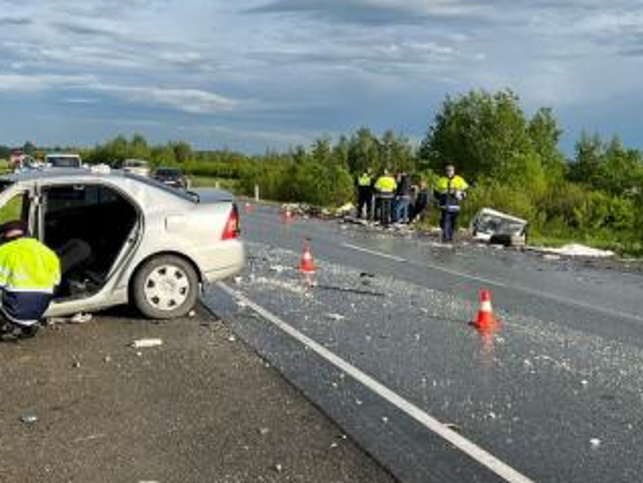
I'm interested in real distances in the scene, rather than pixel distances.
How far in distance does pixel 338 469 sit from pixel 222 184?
216 ft

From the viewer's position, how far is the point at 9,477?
502cm

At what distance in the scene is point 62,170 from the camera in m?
9.37

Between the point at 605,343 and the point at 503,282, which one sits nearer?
the point at 605,343

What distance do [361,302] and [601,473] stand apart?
6485 millimetres

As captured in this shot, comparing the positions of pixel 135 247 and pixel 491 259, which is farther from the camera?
pixel 491 259

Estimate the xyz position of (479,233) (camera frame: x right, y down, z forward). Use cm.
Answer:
(443, -25, 2746)

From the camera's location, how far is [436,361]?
826 cm

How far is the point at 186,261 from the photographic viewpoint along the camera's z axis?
9.88m

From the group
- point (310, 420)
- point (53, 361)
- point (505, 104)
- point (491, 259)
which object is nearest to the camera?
point (310, 420)

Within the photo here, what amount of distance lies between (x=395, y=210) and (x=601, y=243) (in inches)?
266

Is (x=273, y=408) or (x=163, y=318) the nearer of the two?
(x=273, y=408)

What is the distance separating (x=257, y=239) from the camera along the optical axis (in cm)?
2197

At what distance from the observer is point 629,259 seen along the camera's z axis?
73.3ft

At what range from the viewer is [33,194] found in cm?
897

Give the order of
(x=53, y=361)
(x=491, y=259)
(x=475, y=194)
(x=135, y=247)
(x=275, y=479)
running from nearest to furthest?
(x=275, y=479), (x=53, y=361), (x=135, y=247), (x=491, y=259), (x=475, y=194)

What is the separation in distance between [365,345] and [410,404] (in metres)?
2.19

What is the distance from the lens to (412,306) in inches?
457

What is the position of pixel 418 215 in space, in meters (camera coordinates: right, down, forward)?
(3.30, -0.92, 33.19)

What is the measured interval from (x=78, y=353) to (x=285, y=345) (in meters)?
1.86

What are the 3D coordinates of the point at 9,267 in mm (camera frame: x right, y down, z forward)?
(-2662, 229, 8036)

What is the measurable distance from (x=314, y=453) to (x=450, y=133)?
235 ft

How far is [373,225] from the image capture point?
103ft
